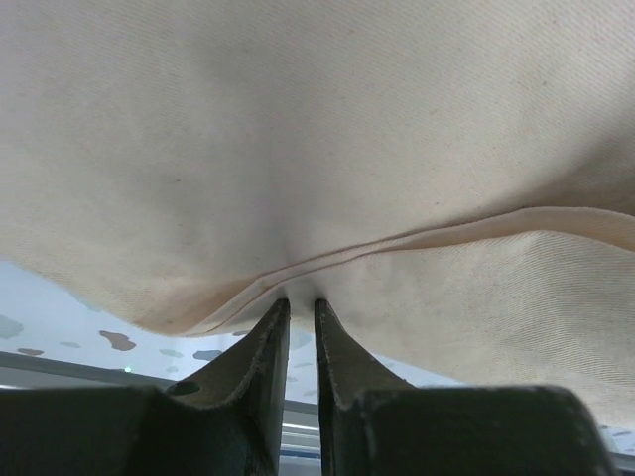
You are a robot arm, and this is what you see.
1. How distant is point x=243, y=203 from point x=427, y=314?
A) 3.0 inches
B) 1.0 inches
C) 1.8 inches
A
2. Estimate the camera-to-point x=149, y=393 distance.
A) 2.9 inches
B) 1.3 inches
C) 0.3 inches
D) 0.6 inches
B
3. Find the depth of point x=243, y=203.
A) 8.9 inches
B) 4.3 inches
B
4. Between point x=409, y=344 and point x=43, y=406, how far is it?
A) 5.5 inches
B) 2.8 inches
A
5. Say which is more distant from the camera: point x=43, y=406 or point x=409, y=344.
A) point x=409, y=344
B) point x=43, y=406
A
